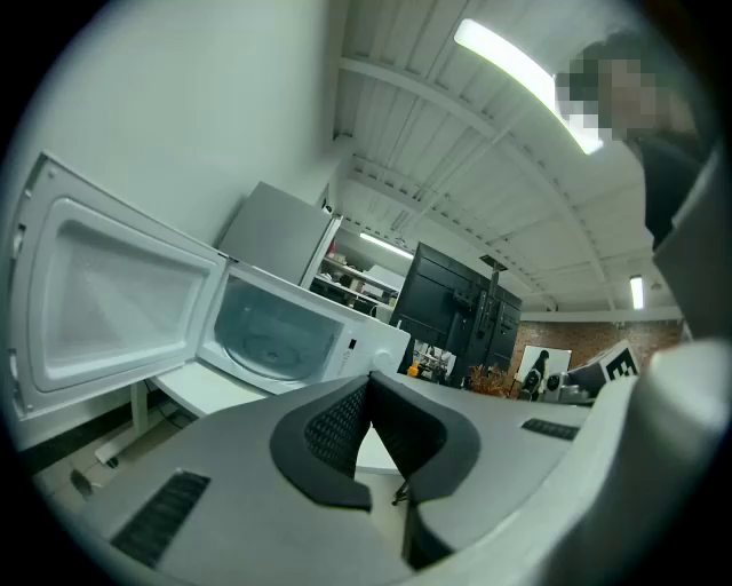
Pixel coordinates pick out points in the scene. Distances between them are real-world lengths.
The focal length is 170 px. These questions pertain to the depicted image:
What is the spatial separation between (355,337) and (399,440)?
31.4cm

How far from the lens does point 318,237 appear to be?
3.273 ft

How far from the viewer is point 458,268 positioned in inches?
53.07

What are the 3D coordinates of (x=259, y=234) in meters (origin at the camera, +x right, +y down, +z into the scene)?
(-0.631, -0.334, 0.872)

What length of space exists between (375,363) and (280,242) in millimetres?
888

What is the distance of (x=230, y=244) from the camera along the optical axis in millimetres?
812

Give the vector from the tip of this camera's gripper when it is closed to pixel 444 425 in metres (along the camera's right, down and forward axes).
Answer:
(0.022, -0.001, -0.055)

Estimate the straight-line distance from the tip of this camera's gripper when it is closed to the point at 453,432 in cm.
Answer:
6.4

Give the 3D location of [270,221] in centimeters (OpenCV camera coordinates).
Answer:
(-57.7, -41.5, 89.6)

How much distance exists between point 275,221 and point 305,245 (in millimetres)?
239

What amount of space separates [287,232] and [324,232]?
0.219 m

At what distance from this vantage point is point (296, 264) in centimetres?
94.9

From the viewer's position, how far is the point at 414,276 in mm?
1284

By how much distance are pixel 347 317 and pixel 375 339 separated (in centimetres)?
8.0

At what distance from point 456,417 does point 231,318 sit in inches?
22.38

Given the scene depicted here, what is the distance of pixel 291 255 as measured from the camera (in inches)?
36.88

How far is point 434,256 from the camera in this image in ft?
4.389

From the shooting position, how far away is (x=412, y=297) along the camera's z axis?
1.261 meters

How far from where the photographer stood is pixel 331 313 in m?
0.378

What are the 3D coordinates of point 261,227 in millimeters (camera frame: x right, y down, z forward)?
(-624, -377, 877)
